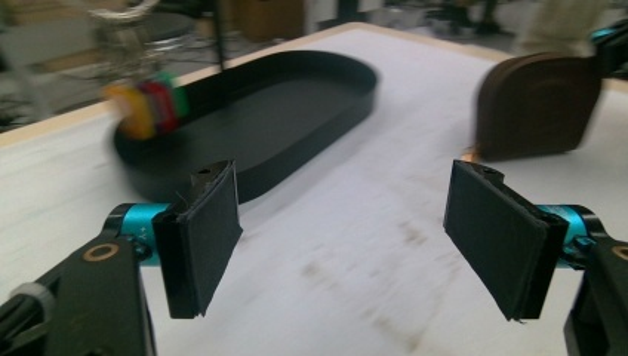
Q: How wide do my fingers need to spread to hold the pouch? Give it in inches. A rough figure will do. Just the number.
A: 4
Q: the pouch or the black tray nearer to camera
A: pouch
